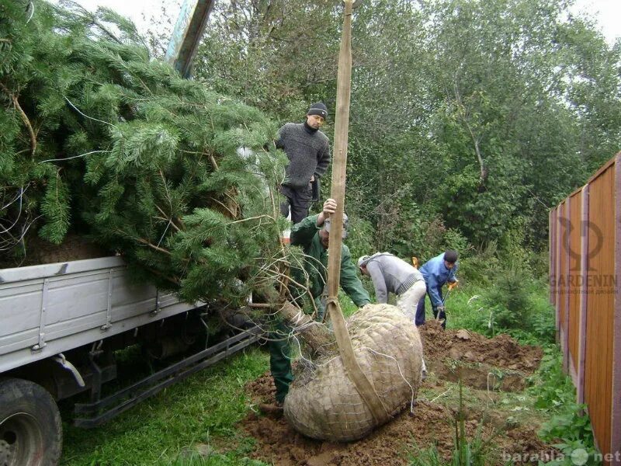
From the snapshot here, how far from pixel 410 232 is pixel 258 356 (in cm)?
783

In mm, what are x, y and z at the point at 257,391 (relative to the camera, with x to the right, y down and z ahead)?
(-499, 1484, 4938)

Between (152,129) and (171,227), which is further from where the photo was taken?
(171,227)

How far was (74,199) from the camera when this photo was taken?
12.3ft

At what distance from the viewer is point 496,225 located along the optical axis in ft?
50.9

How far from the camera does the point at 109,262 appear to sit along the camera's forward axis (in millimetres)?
3783

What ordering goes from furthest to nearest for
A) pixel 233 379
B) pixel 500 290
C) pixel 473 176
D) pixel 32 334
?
1. pixel 473 176
2. pixel 500 290
3. pixel 233 379
4. pixel 32 334

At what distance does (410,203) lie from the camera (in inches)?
553

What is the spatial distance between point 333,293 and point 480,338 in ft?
13.7

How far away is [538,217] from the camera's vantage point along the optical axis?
16.8m

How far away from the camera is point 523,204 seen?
1672cm

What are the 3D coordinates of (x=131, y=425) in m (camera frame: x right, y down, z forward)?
(-1.45, 1.56, 4.27)

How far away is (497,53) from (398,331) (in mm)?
15361

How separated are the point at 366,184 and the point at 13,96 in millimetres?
11019

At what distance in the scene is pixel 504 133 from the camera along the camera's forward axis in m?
16.8

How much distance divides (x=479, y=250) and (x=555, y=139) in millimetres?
5221

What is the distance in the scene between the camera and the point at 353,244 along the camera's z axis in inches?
429

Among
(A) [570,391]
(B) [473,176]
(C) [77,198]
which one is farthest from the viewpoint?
(B) [473,176]

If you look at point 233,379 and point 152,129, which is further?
point 233,379

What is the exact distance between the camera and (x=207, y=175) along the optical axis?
392 centimetres

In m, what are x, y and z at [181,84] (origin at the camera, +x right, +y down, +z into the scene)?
(-1.00, -1.15, 4.05)

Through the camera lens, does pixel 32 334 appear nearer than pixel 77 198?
Yes

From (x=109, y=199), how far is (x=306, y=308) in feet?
5.20
